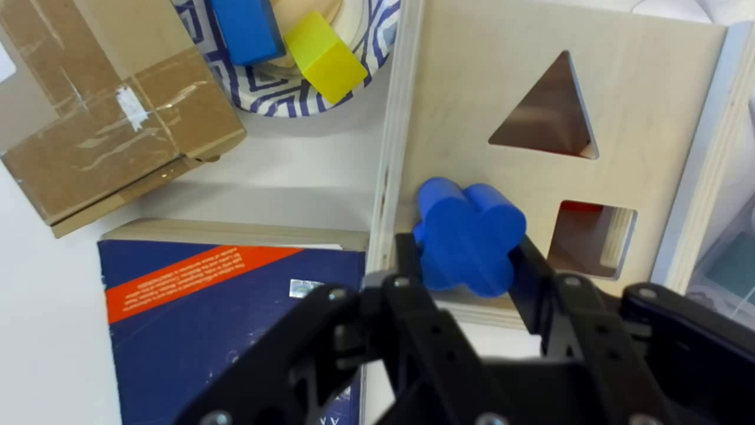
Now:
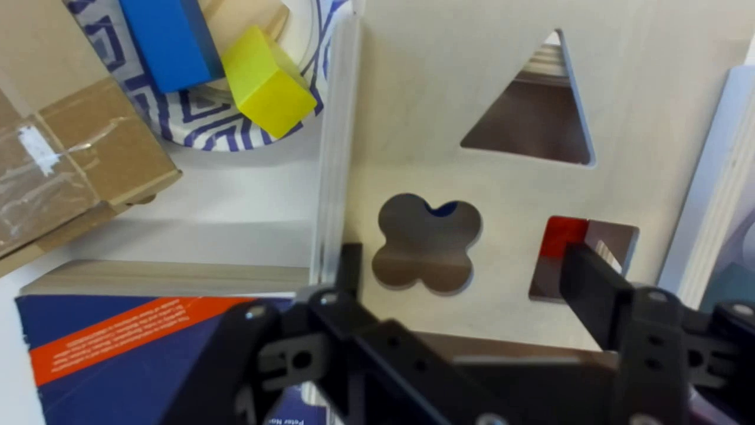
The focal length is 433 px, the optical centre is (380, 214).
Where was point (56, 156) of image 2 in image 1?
[146, 113]
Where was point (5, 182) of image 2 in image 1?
[101, 136]
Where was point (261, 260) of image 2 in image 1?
[306, 222]
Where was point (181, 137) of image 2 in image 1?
[248, 103]
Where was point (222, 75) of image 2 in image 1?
[283, 53]
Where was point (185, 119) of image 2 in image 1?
[251, 89]
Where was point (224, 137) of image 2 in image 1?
[284, 104]
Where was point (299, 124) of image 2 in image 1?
[350, 94]
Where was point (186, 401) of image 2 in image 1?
on the gripper
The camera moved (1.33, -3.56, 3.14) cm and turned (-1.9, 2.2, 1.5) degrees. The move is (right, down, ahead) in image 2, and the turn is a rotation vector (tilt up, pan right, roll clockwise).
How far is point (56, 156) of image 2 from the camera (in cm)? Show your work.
Same point in image 1: (146, 113)
Lens distortion: small
Corrected for the turn = (146, 113) rotated by (1.9, -2.2, -1.5) degrees = (119, 102)
Shift in x = 119 - 56 = 63 px
Pixels from centre = 119 - 380 = -261 px
Depth = (focal length · move right - pixels from centre · move ahead) / shift = (433 · 1.33 - (-261) · 3.14) / 63 = (575.89 - (-819.54)) / 63 = 1395.43 / 63 = 22.1 cm
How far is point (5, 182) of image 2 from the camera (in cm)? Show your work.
Same point in image 1: (101, 136)
Lens distortion: small
Corrected for the turn = (101, 136) rotated by (1.9, -2.2, -1.5) degrees = (73, 127)
Shift in x = 73 - 5 = 68 px
Pixels from centre = 73 - 380 = -307 px
Depth = (focal length · move right - pixels from centre · move ahead) / shift = (433 · 1.33 - (-307) · 3.14) / 68 = (575.89 - (-963.98)) / 68 = 1539.87 / 68 = 22.6 cm
